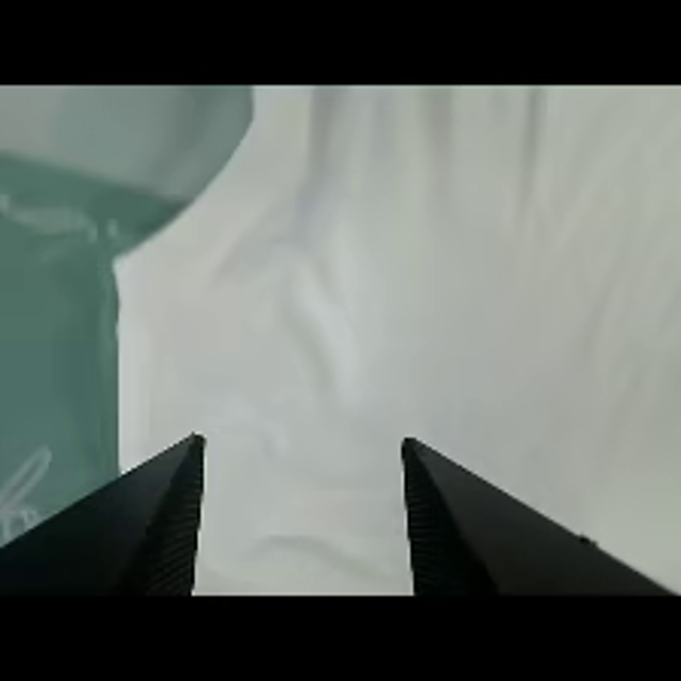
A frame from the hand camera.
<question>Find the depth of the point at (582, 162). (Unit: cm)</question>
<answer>36.0 cm</answer>
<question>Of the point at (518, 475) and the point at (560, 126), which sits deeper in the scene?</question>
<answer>the point at (518, 475)</answer>
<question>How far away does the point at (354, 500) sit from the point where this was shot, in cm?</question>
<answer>35.5 cm</answer>
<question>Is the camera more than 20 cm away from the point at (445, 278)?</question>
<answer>yes</answer>
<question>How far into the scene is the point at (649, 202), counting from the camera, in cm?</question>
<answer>39.7 cm</answer>
